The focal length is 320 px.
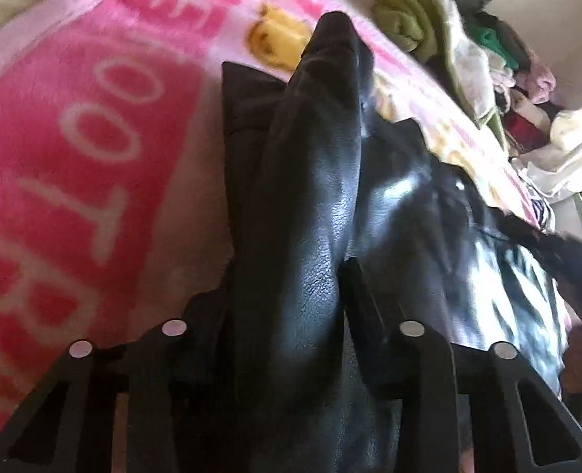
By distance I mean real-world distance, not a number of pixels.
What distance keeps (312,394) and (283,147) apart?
0.085 meters

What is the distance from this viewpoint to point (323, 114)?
4.81 inches

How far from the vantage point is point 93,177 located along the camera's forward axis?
0.110m

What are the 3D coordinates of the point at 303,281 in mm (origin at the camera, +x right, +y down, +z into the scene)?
(4, 14, 95)

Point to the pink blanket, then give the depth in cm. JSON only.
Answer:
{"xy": [59, 152], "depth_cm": 10.3}

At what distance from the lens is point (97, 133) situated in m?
0.117

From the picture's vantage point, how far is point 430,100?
493 millimetres

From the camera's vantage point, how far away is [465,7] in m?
1.359

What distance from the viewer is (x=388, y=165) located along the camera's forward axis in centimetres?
19.9

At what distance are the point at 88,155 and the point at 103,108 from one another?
2.9 centimetres

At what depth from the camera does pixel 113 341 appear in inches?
3.75

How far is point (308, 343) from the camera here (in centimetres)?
8.8

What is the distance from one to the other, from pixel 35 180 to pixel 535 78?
2.058 m

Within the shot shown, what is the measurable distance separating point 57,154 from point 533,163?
219.9cm

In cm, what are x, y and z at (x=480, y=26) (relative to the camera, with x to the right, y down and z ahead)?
(107.5, -112.4, 125.1)

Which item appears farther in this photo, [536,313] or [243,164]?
[536,313]

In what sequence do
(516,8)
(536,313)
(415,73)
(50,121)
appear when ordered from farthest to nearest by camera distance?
1. (516,8)
2. (415,73)
3. (536,313)
4. (50,121)

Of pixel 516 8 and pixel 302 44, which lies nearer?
pixel 302 44

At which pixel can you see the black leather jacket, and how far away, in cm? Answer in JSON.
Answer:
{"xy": [318, 199], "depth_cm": 10.7}
